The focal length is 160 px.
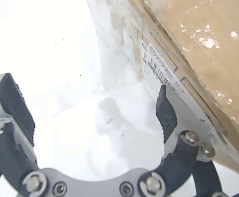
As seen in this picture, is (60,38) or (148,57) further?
(60,38)

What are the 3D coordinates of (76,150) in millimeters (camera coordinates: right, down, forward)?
(-66, 80, 243)

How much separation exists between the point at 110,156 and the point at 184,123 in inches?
6.45

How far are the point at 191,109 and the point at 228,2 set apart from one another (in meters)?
0.061

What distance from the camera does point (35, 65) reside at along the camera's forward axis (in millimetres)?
266

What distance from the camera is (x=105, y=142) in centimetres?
24.0

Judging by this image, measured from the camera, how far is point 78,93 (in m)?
0.252

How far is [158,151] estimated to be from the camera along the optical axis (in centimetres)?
23.2

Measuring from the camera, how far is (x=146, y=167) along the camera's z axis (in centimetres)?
23.1

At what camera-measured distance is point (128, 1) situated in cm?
8.8

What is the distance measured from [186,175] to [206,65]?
0.050m

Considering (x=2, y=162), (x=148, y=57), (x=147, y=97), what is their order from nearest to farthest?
(x=2, y=162)
(x=148, y=57)
(x=147, y=97)

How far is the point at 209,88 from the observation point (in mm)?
72

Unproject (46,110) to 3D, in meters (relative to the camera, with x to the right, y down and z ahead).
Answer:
(-0.122, 0.021, 0.255)

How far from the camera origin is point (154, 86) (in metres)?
0.176

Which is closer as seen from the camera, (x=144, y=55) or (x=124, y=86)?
(x=144, y=55)

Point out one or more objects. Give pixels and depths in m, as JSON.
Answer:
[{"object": "box", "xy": [219, 1], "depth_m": 0.075}]

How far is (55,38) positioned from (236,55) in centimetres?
27.4
